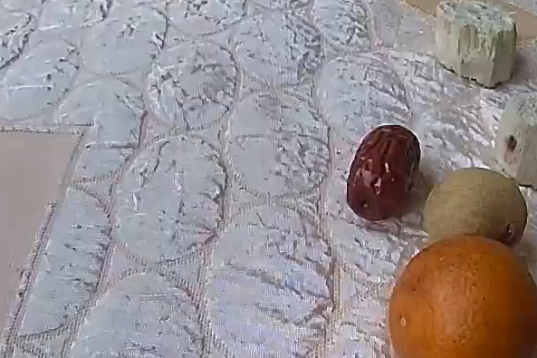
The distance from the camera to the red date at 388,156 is 0.134 m.
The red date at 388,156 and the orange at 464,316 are 0.050 m apart.
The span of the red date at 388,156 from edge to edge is 0.016 m.
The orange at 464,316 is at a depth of 0.098 m.
